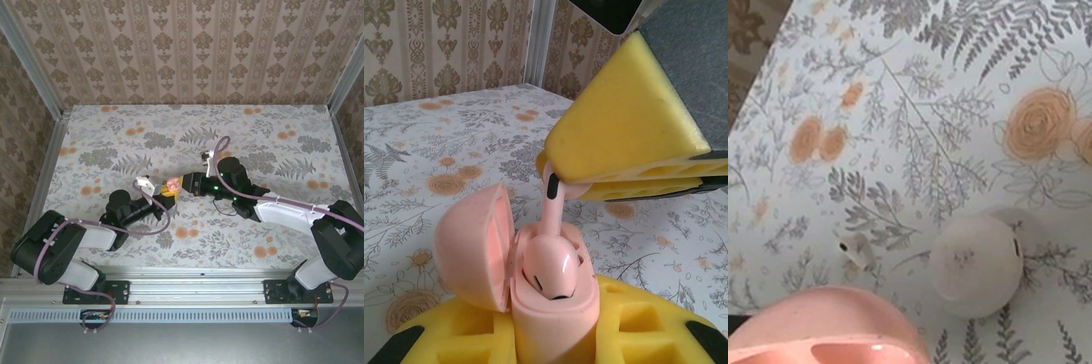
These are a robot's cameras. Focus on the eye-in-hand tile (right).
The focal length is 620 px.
- From this photo, how wide is the round white case located at (976,265)? Answer in centimetres. No need to be exact. Leave out the unit.
= 4
- How far back from the lens is the round white case located at (976,265)? Answer in centimetres. No need to be exact. Leave out the unit.
= 28
